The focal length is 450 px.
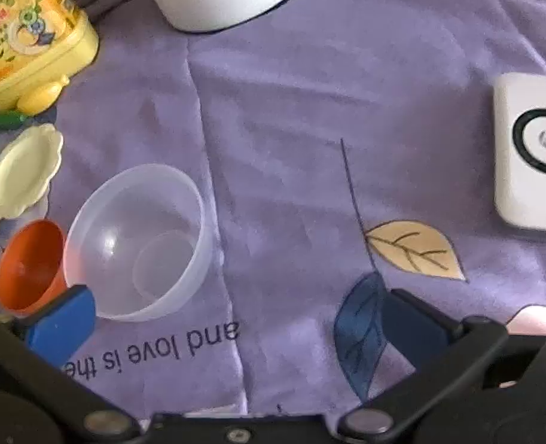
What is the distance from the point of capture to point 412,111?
25.6 centimetres

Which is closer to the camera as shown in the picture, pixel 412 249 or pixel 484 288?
pixel 484 288

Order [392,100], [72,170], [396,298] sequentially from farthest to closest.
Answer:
[72,170] > [392,100] > [396,298]

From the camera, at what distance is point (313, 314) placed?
0.219 meters

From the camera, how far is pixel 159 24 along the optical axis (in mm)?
388

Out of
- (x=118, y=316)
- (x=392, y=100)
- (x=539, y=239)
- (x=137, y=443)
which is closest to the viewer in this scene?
(x=137, y=443)

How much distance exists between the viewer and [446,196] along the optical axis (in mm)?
224

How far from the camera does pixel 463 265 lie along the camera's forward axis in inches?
7.99

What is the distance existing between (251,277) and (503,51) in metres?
0.219

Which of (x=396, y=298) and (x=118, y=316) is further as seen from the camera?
(x=118, y=316)

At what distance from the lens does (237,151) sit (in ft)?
0.935

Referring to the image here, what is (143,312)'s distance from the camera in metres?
0.209

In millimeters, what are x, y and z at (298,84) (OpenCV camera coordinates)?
(18, -93, 293)

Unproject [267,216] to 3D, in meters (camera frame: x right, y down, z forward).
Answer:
(-0.003, -0.003, 0.255)

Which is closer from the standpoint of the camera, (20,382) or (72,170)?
(20,382)

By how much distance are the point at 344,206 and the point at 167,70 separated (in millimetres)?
201

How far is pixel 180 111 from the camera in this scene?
1.043ft

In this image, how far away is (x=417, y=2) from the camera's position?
0.295 metres

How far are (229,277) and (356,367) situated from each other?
8.6 centimetres

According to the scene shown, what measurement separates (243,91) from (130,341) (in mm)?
185

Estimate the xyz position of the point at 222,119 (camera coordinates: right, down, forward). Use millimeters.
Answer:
(-34, -71, 300)

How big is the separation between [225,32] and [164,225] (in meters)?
0.177

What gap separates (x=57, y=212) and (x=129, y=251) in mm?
91
